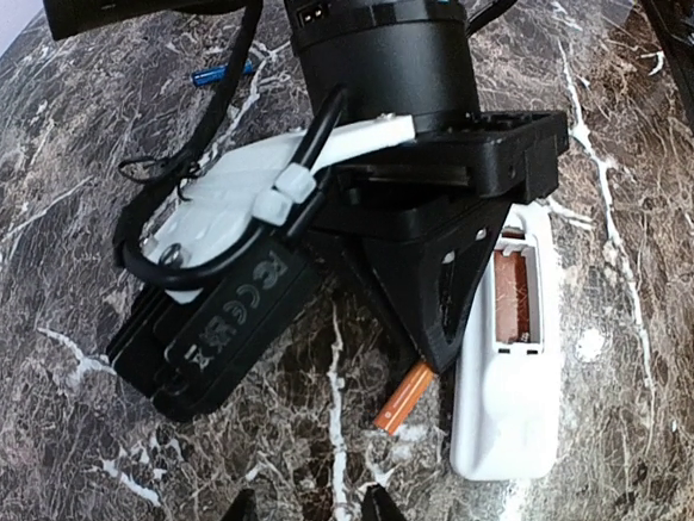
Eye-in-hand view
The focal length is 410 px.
Alignment check: must the blue battery at <202, 78> move left or right in the picture to be in line with the fixed gripper? right
Assuming the gripper stays put, which way should the orange battery at <401, 404> be moved to align with it? Answer left or right. left
Toward the orange battery at <401, 404>, does the blue battery at <202, 78> need to move up or down in the image? down
Would going 4.4 cm forward take the gripper's fingertips beyond the orange battery at <401, 404>? (yes/no) no
